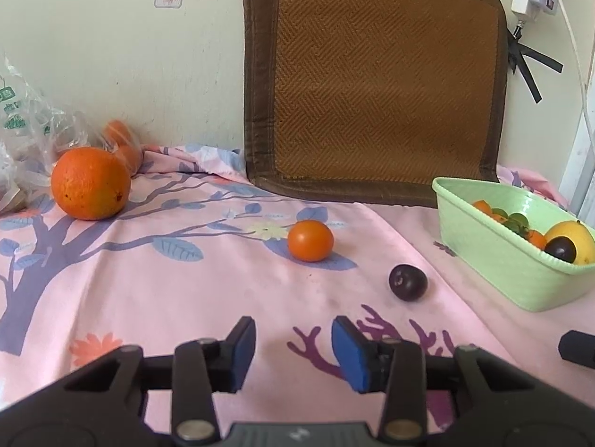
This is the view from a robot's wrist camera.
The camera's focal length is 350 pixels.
Operator: Tell me the distance from the viewpoint to the big orange at (89, 178).
(1) 23.9 cm
(2) 12.2 cm
Robot: 1
Operator: Tell me the distance from the viewpoint to the small orange tomato at (309, 238).
(1) 24.5 cm
(2) 11.3 cm
Robot: 1
Operator: Tell me the distance from the viewpoint to the pink floral sheet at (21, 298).
(1) 10.5 cm
(2) 16.6 cm
Robot: 2
Operator: open gripper how much for the small orange tomato at (309, 238)?
(1) 2.1 cm
(2) 3.3 cm
Robot: 2
